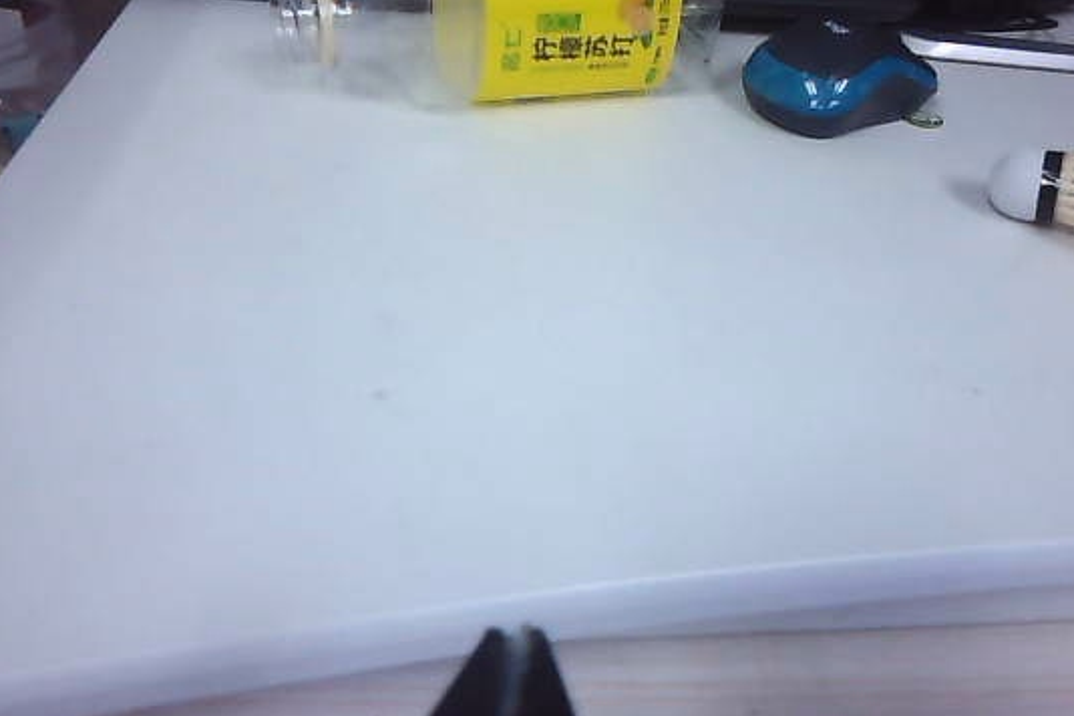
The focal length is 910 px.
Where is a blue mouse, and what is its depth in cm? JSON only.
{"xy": [825, 77], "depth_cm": 37.1}
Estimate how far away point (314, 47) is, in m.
0.340
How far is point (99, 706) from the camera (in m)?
0.169
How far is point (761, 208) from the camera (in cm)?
33.3
